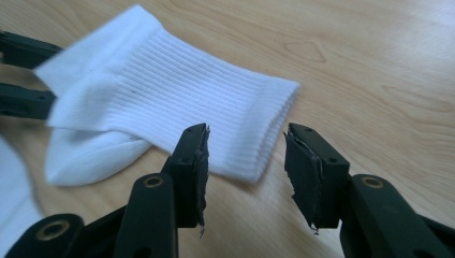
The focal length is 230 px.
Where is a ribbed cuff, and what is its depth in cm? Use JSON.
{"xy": [241, 117], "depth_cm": 14.3}
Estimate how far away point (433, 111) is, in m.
0.132
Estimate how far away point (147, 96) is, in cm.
15.7
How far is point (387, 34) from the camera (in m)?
0.158
